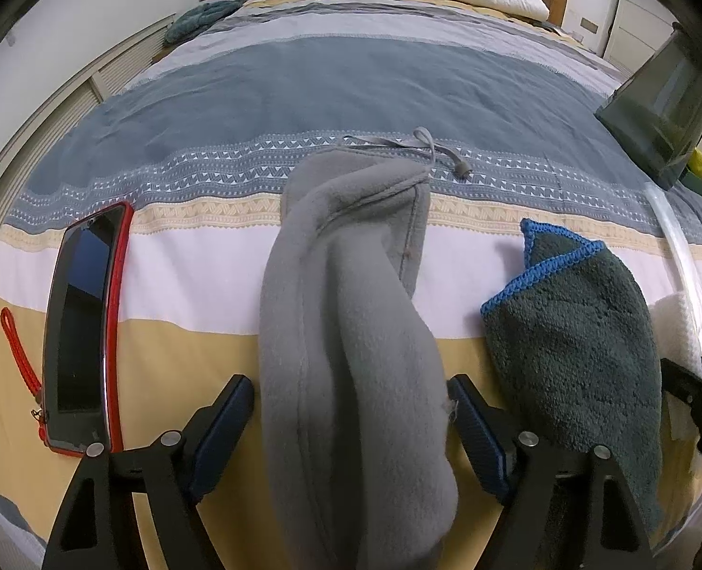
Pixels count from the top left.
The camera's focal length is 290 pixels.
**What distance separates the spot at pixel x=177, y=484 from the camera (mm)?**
50 mm

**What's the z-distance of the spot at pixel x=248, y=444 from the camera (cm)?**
9.5 cm

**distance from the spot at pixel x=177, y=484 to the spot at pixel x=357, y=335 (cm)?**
7.0 cm

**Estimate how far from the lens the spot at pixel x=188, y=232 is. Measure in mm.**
136 mm

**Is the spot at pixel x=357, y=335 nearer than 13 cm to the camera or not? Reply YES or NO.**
YES

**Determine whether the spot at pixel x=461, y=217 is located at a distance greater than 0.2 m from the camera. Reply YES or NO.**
NO

